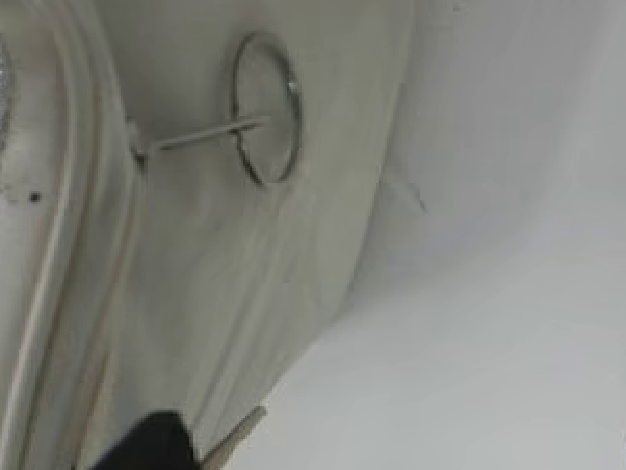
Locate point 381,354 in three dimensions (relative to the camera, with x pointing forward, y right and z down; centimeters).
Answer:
(29.7, 2.0, 3.5)

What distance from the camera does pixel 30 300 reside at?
144 mm

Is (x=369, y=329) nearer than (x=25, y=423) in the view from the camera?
No

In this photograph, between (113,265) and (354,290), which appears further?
(354,290)

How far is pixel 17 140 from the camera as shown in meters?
0.14

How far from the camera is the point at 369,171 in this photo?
0.870 feet

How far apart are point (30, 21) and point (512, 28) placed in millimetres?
153

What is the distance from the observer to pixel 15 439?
15.2 centimetres

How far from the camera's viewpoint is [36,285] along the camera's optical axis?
14.3 centimetres

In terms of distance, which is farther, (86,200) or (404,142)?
(404,142)

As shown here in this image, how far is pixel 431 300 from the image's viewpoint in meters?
0.29

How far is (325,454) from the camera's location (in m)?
0.31

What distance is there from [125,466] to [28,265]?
47mm

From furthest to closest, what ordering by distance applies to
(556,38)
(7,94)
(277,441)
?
(277,441), (556,38), (7,94)

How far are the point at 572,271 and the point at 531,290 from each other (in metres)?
0.01

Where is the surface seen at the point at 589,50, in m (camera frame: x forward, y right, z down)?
(0.253, 0.069, -0.046)

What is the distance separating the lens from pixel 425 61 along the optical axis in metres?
0.27

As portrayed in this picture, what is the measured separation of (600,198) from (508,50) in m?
0.04

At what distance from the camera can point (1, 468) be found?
0.504 feet

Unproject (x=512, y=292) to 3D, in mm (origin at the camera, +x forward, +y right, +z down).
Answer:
(276, 55, 16)

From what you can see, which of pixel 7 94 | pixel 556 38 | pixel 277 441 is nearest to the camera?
pixel 7 94

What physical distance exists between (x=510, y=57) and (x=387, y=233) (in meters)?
0.06
